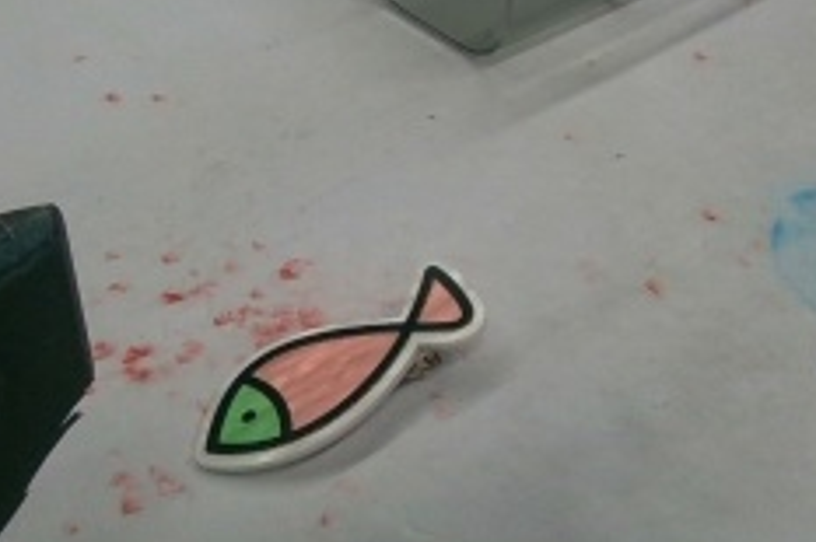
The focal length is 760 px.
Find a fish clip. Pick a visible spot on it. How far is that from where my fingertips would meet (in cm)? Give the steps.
Where the fingertips would meet: pixel (454, 247), depth ≈ 10.8 cm
Fish clip: pixel (348, 372), depth ≈ 13.8 cm
Ahead = object depth − fingertip depth = 13.8 − 10.8 = 3.0 cm
Right of the fingertips ≈ -1.8 cm
Down from the fingertips ≈ 2.1 cm
Total distance = √(ahead² + right² + down²) = √(3.0² + (-1.8)² + 2.1²) = 4.1 cm
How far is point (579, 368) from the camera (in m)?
0.148
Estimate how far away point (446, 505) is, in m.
0.128
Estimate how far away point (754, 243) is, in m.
0.173
